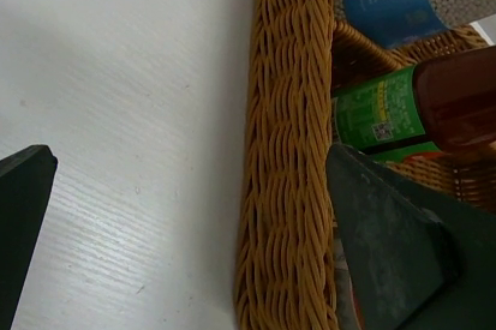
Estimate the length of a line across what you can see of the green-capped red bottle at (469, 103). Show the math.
Physical span: about 4.6 cm
Opposite edges: (459, 54), (478, 144)
Apparent span = sqrt((478 - 459)^2 + (144 - 54)^2) = 92 px
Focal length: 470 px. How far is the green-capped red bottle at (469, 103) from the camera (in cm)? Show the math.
Distance = focal length * physical span / apparent span = 470 * 4.6 / 92 = 23.5 cm
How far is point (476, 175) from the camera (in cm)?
42.3
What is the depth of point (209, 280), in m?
0.241
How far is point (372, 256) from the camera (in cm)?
10.9
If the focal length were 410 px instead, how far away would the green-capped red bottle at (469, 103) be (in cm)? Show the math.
Distance = focal length * physical span / apparent span = 410 * 4.6 / 92 = 20.5 cm
